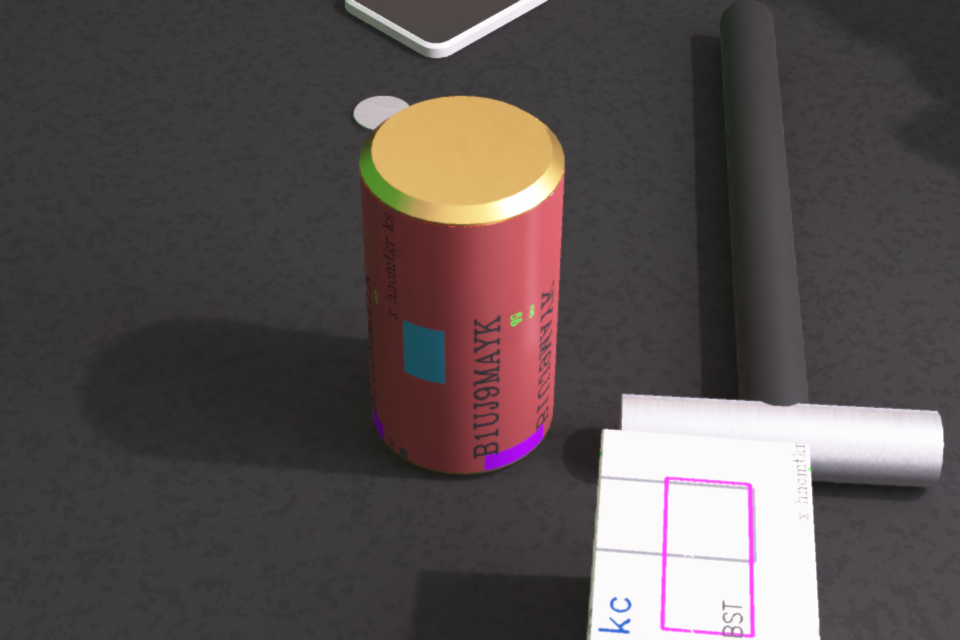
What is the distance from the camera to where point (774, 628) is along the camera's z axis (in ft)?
1.58

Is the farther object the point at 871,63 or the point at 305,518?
the point at 871,63

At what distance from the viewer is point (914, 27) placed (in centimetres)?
83.5

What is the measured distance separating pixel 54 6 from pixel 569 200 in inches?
11.18

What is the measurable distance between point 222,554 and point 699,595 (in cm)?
18.1

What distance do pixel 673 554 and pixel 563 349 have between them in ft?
0.58

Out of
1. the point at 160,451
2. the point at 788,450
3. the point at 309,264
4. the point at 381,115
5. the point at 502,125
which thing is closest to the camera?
the point at 788,450

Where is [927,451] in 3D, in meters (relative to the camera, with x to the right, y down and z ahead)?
(0.153, 0.045, 0.601)

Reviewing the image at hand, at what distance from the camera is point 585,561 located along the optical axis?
0.59 metres

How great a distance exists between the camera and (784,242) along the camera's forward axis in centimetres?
68.1

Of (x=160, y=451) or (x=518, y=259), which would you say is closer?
(x=518, y=259)

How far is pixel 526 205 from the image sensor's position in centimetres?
54.5

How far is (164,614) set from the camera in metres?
0.58

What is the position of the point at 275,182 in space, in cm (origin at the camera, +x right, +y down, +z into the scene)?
(-8.7, -5.8, 74.5)

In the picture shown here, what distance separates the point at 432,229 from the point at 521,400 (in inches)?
3.40

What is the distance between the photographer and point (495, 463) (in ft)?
2.02

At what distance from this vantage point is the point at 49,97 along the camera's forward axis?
0.79 metres

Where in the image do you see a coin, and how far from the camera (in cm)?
(377,111), 77.9 cm
